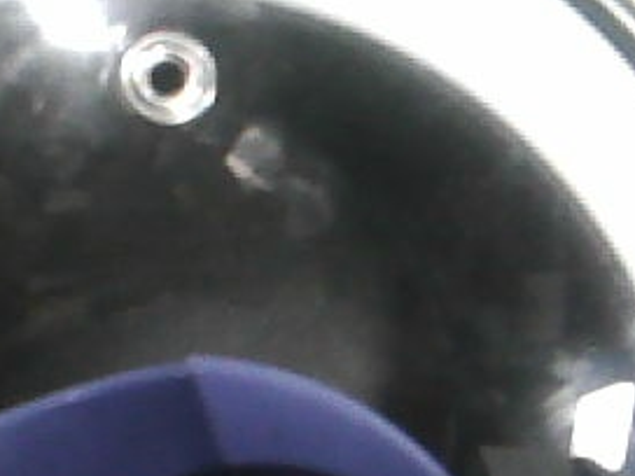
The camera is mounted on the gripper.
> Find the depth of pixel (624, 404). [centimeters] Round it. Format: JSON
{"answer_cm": 21}
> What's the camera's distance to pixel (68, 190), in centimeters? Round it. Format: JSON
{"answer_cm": 19}
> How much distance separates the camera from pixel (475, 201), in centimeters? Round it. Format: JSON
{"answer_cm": 20}
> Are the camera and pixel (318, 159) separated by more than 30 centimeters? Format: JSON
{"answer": false}
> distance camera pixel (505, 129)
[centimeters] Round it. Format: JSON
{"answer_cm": 20}
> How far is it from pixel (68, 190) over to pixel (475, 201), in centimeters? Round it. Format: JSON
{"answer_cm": 7}
